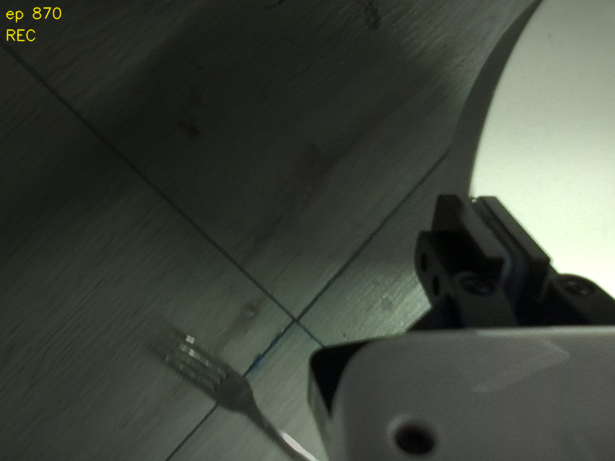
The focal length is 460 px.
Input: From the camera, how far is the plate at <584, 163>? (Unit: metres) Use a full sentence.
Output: The distance from the camera to the plate at <584, 163> comes out to 0.218 m.
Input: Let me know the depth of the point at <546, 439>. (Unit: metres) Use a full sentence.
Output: The point at <546, 439> has a depth from the camera of 0.066 m.
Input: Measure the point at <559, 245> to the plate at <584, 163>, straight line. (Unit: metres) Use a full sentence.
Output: The straight-line distance between the point at <559, 245> and the plate at <584, 163> is 0.040 m.
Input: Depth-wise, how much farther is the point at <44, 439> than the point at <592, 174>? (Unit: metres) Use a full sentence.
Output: The depth gap between the point at <592, 174> and the farther point at <44, 439> is 0.039 m.
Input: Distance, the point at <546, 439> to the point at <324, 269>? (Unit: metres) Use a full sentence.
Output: Taking depth into account, the point at <546, 439> and the point at <324, 269> are 0.233 m apart.
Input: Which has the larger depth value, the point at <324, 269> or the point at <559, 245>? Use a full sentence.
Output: Between the point at <324, 269> and the point at <559, 245>, the more distant from the lens is the point at <324, 269>.
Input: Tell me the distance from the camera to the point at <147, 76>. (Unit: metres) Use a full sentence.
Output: The point at <147, 76> lies at roughly 0.262 m from the camera.
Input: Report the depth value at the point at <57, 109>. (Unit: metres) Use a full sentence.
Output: The z-distance from the camera to the point at <57, 109> is 0.250 m.
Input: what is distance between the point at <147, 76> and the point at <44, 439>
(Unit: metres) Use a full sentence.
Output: The distance from the point at <147, 76> to the point at <44, 439> is 0.219 m.
